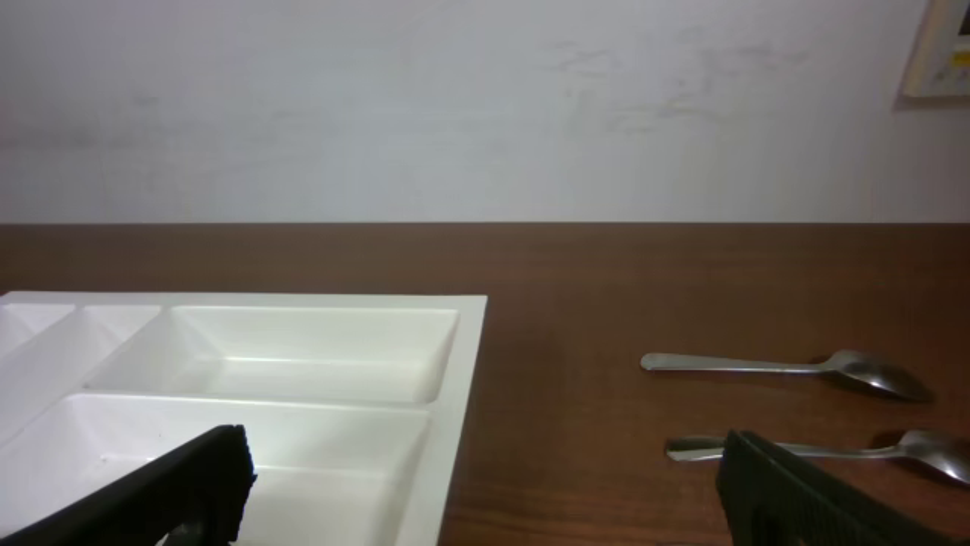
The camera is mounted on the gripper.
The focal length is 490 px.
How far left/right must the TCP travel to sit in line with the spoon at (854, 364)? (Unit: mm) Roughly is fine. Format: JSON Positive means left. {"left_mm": -256}
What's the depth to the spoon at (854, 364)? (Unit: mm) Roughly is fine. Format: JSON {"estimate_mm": 335}
